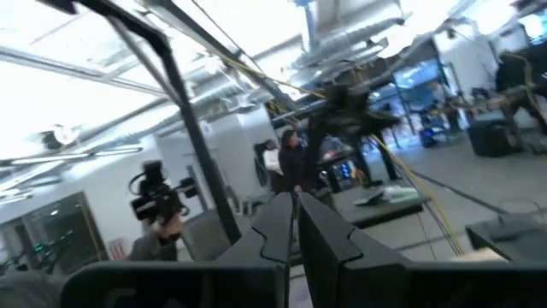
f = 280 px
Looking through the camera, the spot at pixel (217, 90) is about 178 inches away.
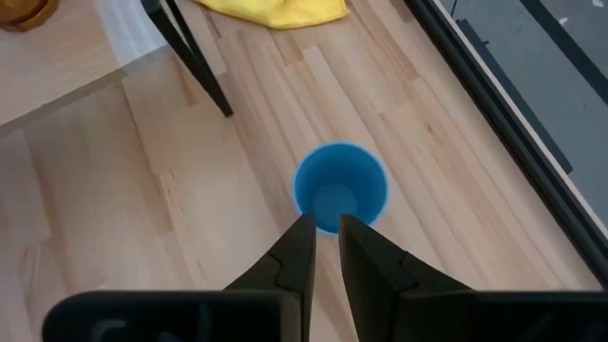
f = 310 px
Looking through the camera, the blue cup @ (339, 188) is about 14 inches away.
